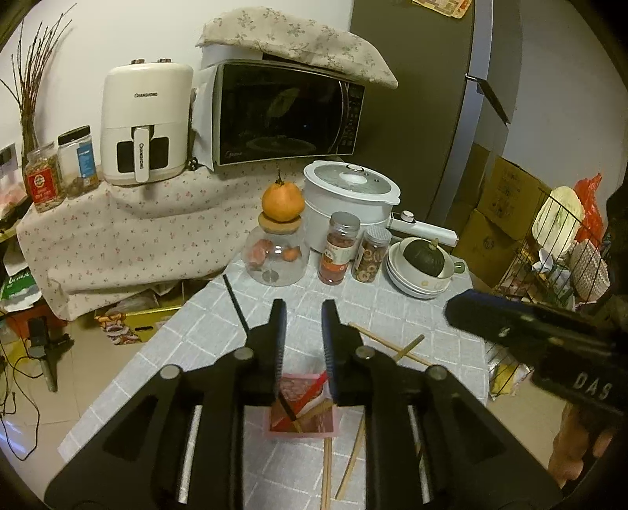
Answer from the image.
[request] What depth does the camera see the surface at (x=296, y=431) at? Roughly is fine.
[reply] 9 in
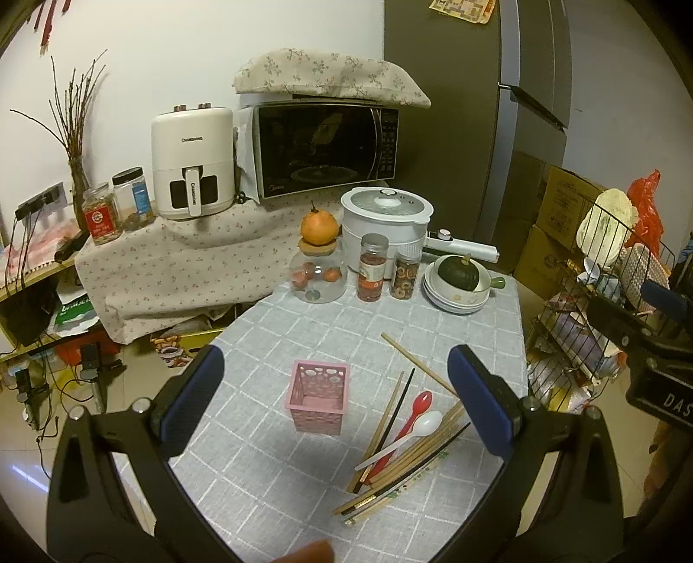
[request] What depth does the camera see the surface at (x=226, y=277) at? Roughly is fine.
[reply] 29 in
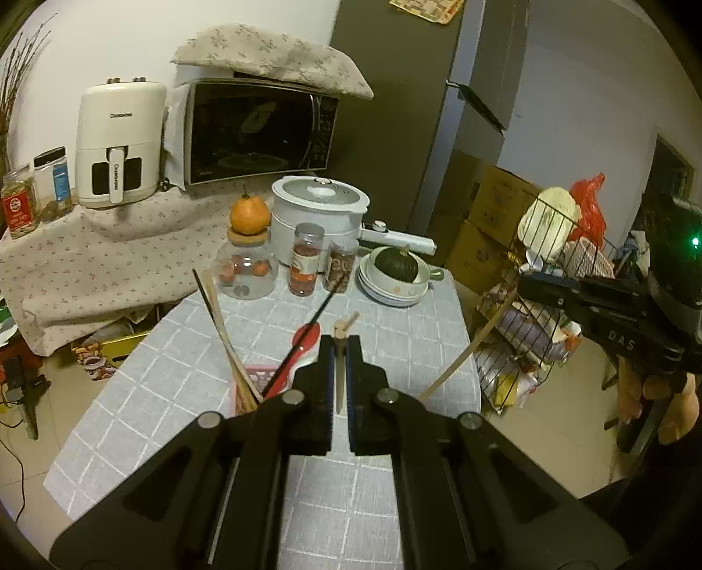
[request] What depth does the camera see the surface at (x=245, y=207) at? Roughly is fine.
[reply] 18 in
